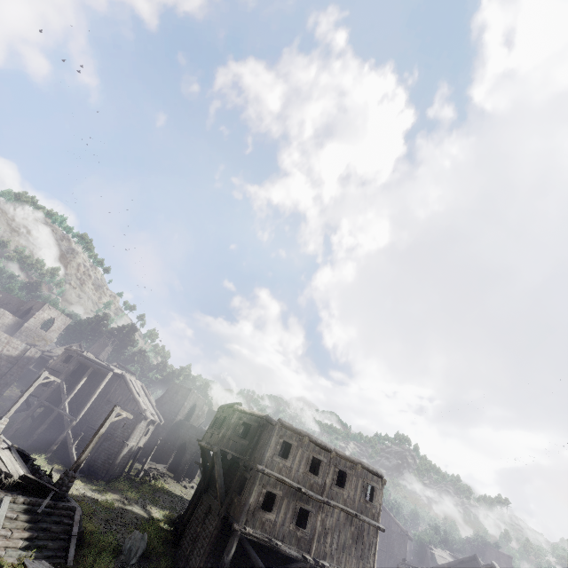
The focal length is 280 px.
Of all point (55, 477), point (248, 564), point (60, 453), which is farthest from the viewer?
point (60, 453)

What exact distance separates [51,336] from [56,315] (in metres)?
4.22

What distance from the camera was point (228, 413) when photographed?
66.8ft

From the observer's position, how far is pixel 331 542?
16781 mm

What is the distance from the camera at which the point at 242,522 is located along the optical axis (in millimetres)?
15195

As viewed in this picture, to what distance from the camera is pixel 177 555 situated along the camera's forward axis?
61.2 feet

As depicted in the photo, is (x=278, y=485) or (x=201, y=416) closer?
(x=278, y=485)

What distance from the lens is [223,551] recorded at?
634 inches

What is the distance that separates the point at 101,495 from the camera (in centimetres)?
2419

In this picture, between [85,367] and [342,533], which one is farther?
[85,367]

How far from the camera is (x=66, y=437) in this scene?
2967 centimetres

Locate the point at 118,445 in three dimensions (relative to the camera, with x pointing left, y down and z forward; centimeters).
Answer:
(1717, 1681, 2947)

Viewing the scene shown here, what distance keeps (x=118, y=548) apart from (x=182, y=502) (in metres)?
19.2

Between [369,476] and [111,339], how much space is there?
79.0 m

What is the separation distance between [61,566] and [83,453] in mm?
4556

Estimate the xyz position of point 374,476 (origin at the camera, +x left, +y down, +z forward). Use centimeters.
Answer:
(-625, 1333, 1970)

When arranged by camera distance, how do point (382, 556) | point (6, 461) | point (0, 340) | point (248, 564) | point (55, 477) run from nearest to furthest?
point (6, 461)
point (248, 564)
point (55, 477)
point (0, 340)
point (382, 556)

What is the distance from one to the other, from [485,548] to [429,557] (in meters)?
30.0

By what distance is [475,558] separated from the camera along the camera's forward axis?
99.2ft

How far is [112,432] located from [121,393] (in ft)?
13.3

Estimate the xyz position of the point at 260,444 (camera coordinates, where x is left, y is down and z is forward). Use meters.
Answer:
(1.52, 10.32, 18.30)

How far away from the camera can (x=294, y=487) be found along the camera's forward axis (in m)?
17.0
